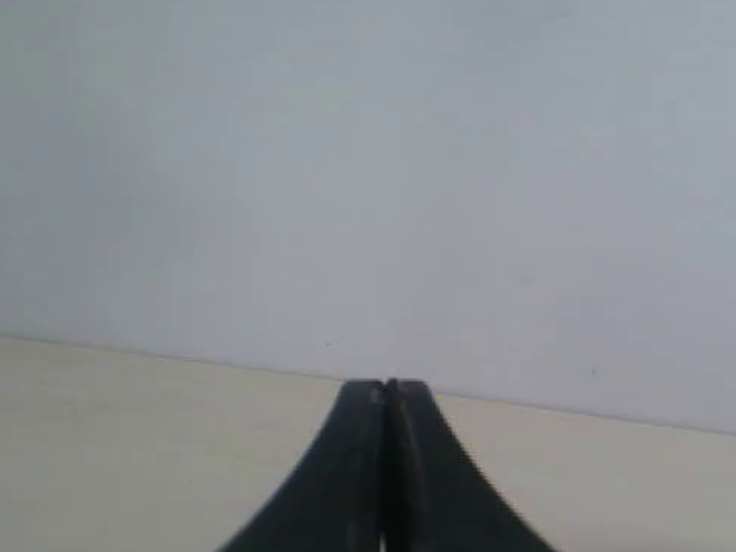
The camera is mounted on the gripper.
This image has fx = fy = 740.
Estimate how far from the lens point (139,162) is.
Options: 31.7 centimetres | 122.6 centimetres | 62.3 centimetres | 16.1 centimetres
62.3 centimetres
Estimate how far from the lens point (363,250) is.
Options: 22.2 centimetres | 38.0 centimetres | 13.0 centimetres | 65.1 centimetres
65.1 centimetres
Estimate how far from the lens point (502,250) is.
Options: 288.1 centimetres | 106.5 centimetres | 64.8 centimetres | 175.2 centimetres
64.8 centimetres
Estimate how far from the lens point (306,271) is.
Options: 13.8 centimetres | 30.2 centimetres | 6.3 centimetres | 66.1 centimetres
66.1 centimetres
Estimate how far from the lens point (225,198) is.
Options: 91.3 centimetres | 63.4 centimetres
63.4 centimetres
